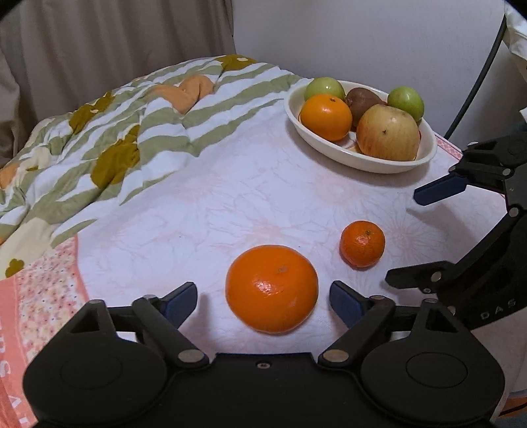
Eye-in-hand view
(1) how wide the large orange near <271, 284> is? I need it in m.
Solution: I'd put it at 0.056 meters.
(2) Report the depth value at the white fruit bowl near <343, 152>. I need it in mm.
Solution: Somewhere near 214 millimeters.
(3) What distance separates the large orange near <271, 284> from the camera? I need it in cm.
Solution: I'd say 13.6 centimeters.
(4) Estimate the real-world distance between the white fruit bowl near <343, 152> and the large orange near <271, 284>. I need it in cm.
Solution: About 14.7 centimeters, straight-line.
